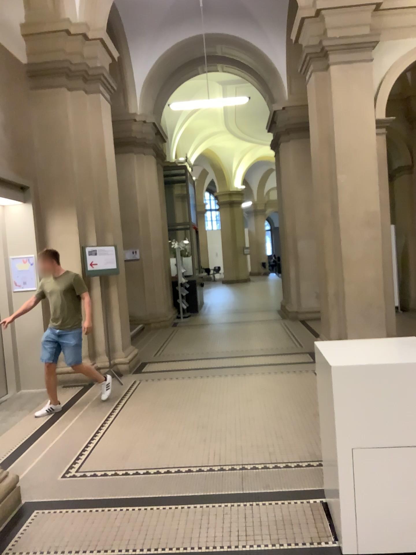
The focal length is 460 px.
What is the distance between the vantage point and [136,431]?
4234 mm

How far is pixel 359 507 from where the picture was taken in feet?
7.61

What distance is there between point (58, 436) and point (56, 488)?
100 cm

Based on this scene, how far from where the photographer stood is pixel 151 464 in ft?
11.7

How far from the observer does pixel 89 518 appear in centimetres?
288

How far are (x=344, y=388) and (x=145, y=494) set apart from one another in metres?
1.65

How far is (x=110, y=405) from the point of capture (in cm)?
498

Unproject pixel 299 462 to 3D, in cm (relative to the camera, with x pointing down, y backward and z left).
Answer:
(136, -339, -66)

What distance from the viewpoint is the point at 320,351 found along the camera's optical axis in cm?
258

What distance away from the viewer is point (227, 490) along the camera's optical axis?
10.1 ft

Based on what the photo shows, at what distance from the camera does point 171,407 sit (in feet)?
15.7

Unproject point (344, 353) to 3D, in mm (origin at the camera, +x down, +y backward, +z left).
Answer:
(408, -2449, -715)

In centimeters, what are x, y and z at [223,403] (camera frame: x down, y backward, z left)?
(132, -481, -15)

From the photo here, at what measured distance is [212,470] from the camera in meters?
3.38

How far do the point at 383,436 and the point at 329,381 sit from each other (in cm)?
36
